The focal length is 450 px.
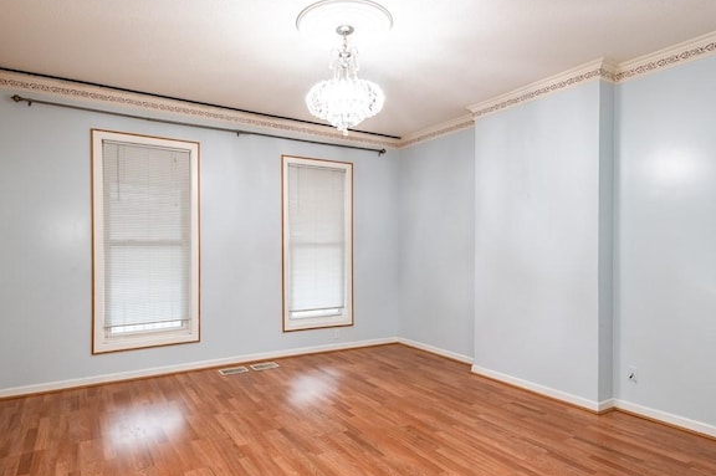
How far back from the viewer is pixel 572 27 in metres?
3.04

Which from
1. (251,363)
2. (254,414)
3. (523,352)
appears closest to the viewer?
(254,414)

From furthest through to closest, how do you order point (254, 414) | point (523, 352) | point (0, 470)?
point (523, 352), point (254, 414), point (0, 470)

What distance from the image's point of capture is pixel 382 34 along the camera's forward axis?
301 centimetres

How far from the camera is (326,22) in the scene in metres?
2.84

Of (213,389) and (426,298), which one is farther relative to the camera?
(426,298)

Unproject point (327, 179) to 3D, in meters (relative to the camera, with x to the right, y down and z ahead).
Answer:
(-0.39, -0.74, 5.71)

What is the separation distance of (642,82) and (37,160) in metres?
5.11

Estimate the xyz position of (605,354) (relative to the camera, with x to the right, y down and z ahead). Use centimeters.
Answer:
(200, 94, 359)

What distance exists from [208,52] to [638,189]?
3.49 metres

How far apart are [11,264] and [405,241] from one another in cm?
427

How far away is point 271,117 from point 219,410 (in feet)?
10.5

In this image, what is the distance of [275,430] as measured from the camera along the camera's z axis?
3178mm

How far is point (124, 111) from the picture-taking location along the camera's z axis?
439 cm

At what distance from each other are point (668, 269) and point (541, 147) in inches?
56.0

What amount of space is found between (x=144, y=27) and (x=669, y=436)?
14.9 feet

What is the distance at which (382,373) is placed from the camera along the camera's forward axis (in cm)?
465

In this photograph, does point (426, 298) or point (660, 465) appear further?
point (426, 298)

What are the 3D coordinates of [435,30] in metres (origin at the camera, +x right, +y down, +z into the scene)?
(0.52, -1.39, 3.03)

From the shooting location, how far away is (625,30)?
3.08 metres

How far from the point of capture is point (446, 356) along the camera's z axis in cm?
531

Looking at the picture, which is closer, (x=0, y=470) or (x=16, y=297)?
(x=0, y=470)

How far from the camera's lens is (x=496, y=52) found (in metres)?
3.41
